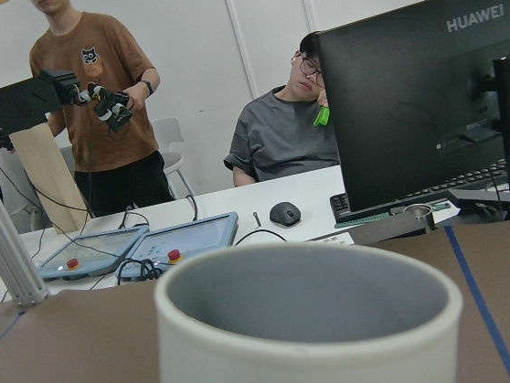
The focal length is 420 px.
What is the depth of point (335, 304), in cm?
15.6
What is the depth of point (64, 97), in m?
1.381
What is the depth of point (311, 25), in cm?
239.3
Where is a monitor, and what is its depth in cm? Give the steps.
Pixel: (413, 99)
Endpoints: (425, 1), (476, 168)
Apparent size = √((476 − 425)² + (168 − 1)²) = 175 px
Real size ≈ 31.2 cm
Distance = focal length × real size ÷ apparent size = 420 × 31.2 ÷ 175 = 74.9 cm
